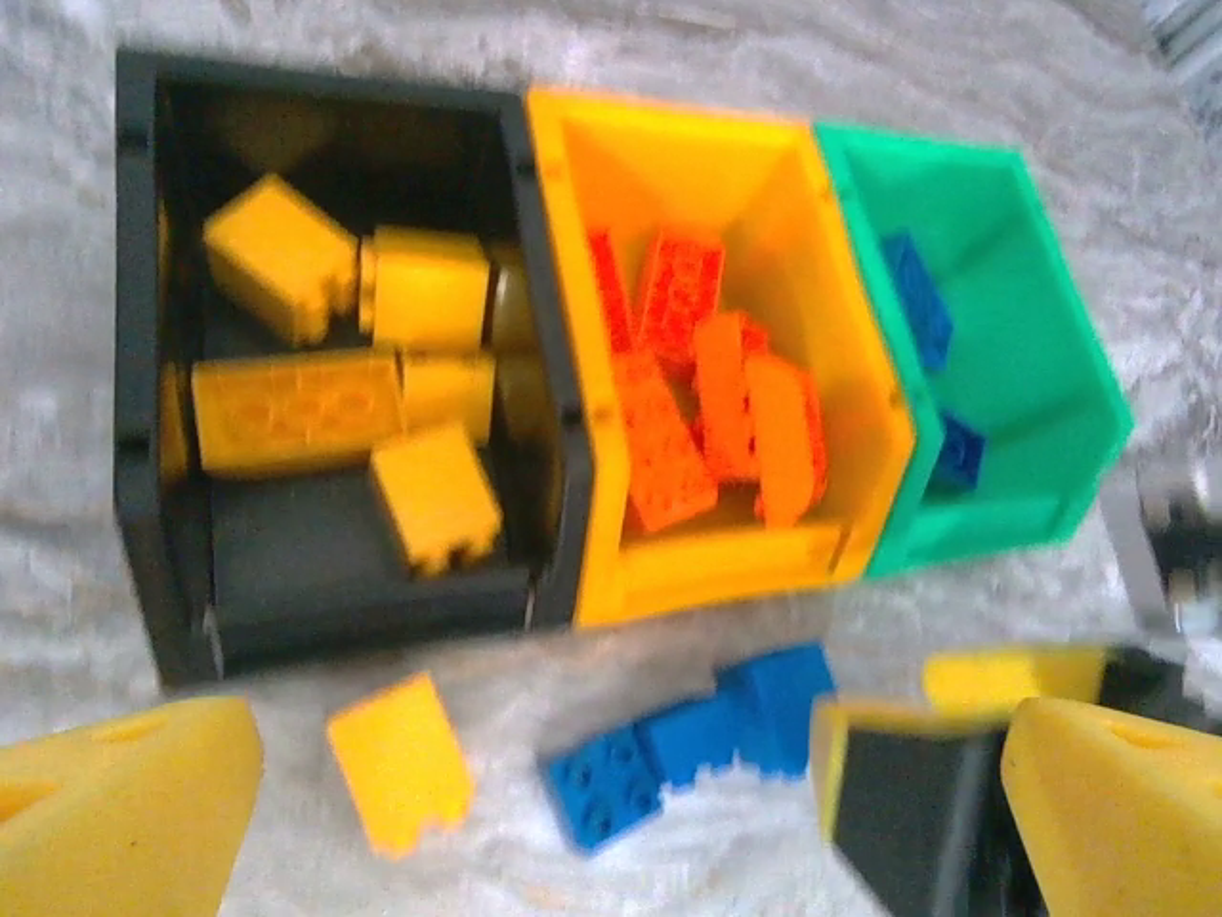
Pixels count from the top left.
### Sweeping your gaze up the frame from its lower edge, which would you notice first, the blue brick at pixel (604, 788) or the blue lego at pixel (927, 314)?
the blue brick

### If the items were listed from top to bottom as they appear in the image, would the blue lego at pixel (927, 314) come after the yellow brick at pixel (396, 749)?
no

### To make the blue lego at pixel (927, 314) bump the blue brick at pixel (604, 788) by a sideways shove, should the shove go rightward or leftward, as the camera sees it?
leftward

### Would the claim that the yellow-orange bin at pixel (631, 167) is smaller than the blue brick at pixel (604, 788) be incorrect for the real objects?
yes

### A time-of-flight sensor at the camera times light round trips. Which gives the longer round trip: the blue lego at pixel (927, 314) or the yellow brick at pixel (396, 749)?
the blue lego

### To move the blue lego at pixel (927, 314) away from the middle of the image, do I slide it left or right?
right

